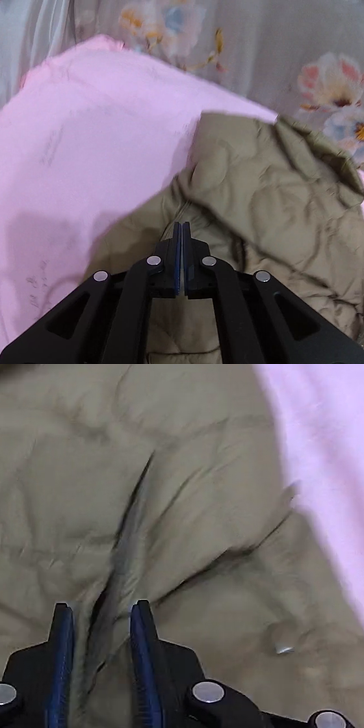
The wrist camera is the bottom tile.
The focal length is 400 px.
quick q: the spot at pixel x=84, y=656 farther from cam than the spot at pixel x=58, y=404? Answer: Nope
What depth would a depth sensor at the camera report for the spot at pixel x=127, y=555? Answer: About 0.143 meters
Depth estimate for the spot at pixel x=99, y=473, please. Answer: About 0.159 meters
camera to the spot at pixel x=150, y=398 distance pls Answer: About 0.196 meters
What is the depth value of the spot at pixel x=236, y=590? Answer: About 0.146 meters
The spot at pixel x=150, y=398 from the spot at pixel x=58, y=404, distance? Answer: About 0.051 meters
